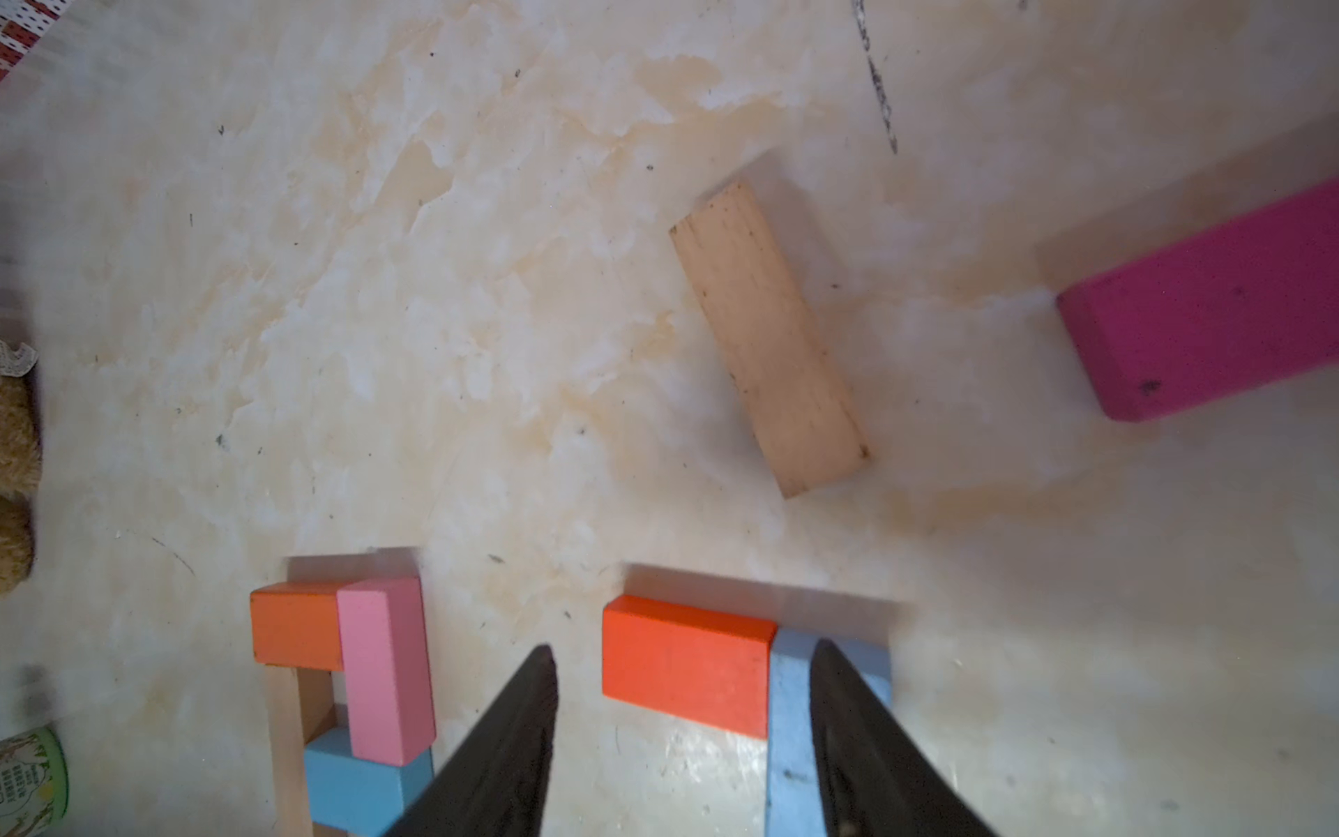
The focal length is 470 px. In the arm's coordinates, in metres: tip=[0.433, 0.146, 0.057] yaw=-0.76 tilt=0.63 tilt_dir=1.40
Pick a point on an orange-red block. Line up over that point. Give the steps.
Orange-red block: at (689, 663)
Spot straight below the gripper: (727, 613)
Offset right in the image ≈ -0.010 m
Offset up in the image ≈ -0.013 m
Image right, in the arm's axes = (cos(yaw), sin(yaw)) = (cos(-0.76), sin(-0.76)) = (0.725, -0.689)
Image up, in the arm's axes = (-sin(yaw), cos(yaw)) = (0.689, 0.725)
Move = offset right × image right + offset up × image up = -0.010 × (0.725, -0.689) + (-0.013) × (0.689, 0.725) = (-0.016, -0.003) m
New position = tip + move = (0.433, 0.146) + (-0.016, -0.003) = (0.417, 0.143) m
Length of the move = √((-0.016)² + (-0.003)²) = 0.016 m
Lined up to begin with (within 0.02 m)? 0.016 < 0.02, so yes
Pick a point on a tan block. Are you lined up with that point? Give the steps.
Tan block: at (773, 338)
Spot straight below the gripper: (727, 613)
Offset right in the image ≈ 0.015 m
Offset up in the image ≈ 0.068 m
Image right, in the arm's axes = (cos(yaw), sin(yaw)) = (cos(-0.76), sin(-0.76)) = (0.725, -0.689)
Image up, in the arm's axes = (-sin(yaw), cos(yaw)) = (0.689, 0.725)
Move = offset right × image right + offset up × image up = 0.015 × (0.725, -0.689) + 0.068 × (0.689, 0.725) = (0.058, 0.039) m
New position = tip + move = (0.433, 0.146) + (0.058, 0.039) = (0.491, 0.185) m
Length of the move = √(0.058² + 0.039²) = 0.070 m
Lined up (within 0.02 m)? 0.070 ≥ 0.02, so no
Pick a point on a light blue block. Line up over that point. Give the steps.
Light blue block: at (789, 724)
Spot straight below the gripper: (727, 613)
Offset right in the image ≈ 0.018 m
Offset up in the image ≈ -0.022 m
Image right, in the arm's axes = (cos(yaw), sin(yaw)) = (cos(-0.76), sin(-0.76)) = (0.725, -0.689)
Image up, in the arm's axes = (-sin(yaw), cos(yaw)) = (0.689, 0.725)
Move = offset right × image right + offset up × image up = 0.018 × (0.725, -0.689) + (-0.022) × (0.689, 0.725) = (-0.002, -0.028) m
New position = tip + move = (0.433, 0.146) + (-0.002, -0.028) = (0.431, 0.118) m
Length of the move = √((-0.002)² + (-0.028)²) = 0.028 m
Lined up to begin with (within 0.02 m)? 0.028 ≥ 0.02, so no
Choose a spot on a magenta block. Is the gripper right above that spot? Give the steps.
Magenta block: at (1217, 305)
Spot straight below the gripper: (727, 613)
Offset right in the image ≈ 0.097 m
Offset up in the image ≈ 0.069 m
Image right, in the arm's axes = (cos(yaw), sin(yaw)) = (cos(-0.76), sin(-0.76)) = (0.725, -0.689)
Image up, in the arm's axes = (-sin(yaw), cos(yaw)) = (0.689, 0.725)
Move = offset right × image right + offset up × image up = 0.097 × (0.725, -0.689) + 0.069 × (0.689, 0.725) = (0.118, -0.017) m
New position = tip + move = (0.433, 0.146) + (0.118, -0.017) = (0.551, 0.129) m
Length of the move = √(0.118² + (-0.017)²) = 0.119 m
Lined up (within 0.02 m)? 0.119 ≥ 0.02, so no
